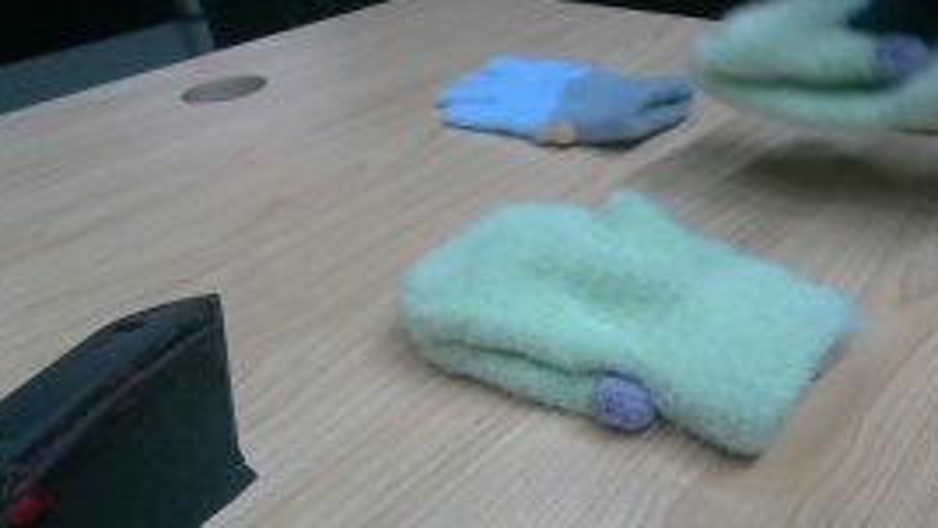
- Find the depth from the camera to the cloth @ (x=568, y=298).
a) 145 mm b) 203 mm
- b
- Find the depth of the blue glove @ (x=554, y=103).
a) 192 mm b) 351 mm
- b
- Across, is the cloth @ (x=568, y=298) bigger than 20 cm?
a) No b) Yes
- a
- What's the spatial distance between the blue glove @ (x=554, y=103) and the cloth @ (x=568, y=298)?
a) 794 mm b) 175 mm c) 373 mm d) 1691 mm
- b
